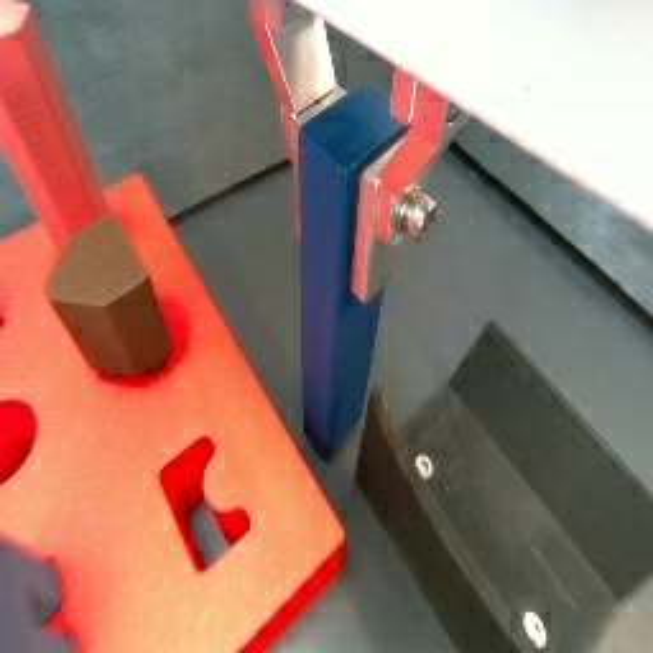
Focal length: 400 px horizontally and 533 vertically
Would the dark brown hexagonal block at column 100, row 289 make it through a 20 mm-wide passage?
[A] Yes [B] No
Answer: B
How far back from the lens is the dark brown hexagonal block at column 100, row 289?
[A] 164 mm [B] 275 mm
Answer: A
